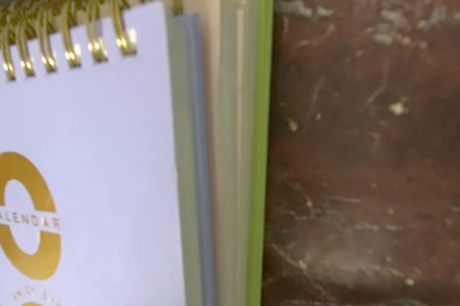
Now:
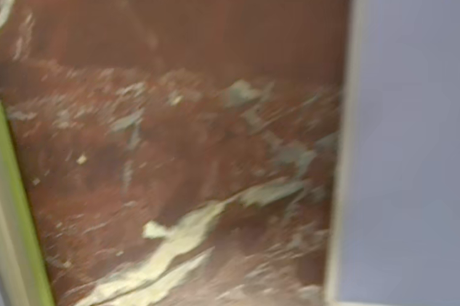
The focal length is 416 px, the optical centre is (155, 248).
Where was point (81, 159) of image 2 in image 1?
[397, 107]
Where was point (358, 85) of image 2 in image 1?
out of view
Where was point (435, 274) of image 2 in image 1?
out of view
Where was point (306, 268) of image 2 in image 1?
out of view
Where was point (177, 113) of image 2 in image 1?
out of view
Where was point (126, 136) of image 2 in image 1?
out of view
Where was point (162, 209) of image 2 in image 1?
out of view
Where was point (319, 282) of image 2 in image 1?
out of view
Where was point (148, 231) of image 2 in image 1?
out of view
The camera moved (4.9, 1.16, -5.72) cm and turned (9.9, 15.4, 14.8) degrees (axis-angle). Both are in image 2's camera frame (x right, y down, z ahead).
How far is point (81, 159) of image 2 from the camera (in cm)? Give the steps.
Same point in image 1: (397, 107)
Lens distortion: small, but non-square pixels can throw off triangulation
Depth ≈ 16.3 cm
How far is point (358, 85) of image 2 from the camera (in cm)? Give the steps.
Same point in image 1: out of view, so can't triangulate
Depth ≈ 11.8 cm
